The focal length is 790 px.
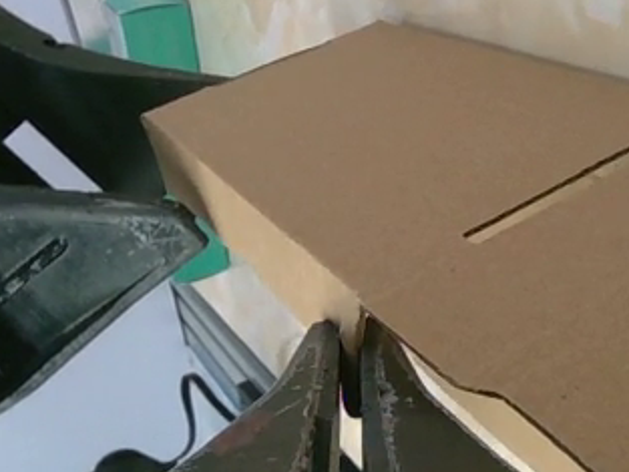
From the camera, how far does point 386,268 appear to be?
0.129 metres

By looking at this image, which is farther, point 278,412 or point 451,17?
point 451,17

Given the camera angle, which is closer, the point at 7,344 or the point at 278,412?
the point at 278,412

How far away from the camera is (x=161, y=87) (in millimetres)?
259

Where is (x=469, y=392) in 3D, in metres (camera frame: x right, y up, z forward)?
(0.020, -0.021, 0.102)

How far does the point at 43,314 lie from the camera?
217mm

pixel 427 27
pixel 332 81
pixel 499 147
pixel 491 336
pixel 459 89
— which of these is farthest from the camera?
pixel 427 27

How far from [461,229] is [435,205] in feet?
0.034

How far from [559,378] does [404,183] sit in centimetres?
6.1

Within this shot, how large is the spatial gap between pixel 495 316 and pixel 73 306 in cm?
13.6

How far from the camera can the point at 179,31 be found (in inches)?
18.07

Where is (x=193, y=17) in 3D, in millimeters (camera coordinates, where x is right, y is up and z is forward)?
(-68, 125, 456)

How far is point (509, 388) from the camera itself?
0.325 ft

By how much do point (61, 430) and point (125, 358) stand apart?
0.091m

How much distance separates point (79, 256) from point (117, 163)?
8.3 cm

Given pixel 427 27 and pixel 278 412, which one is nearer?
pixel 278 412

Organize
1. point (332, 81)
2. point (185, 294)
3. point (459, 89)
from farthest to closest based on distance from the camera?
point (185, 294)
point (332, 81)
point (459, 89)

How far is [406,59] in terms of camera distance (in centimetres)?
21.0

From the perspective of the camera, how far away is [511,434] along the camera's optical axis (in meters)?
0.100

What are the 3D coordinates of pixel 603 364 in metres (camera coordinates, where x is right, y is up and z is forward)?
(0.037, -0.017, 0.099)

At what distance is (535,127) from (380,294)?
0.057 m

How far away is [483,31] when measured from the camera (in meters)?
0.209

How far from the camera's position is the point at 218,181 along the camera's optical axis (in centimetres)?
17.7
